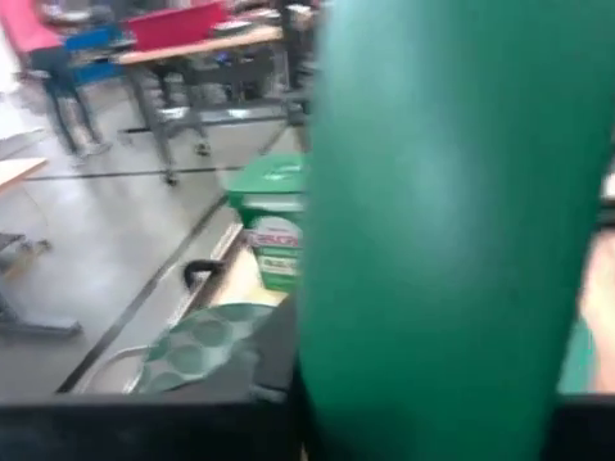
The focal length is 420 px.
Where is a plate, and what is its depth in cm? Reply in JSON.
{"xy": [446, 231], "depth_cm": 5.0}
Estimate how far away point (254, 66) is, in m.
3.08
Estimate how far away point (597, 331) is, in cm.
50.9
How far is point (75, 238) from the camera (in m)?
2.87
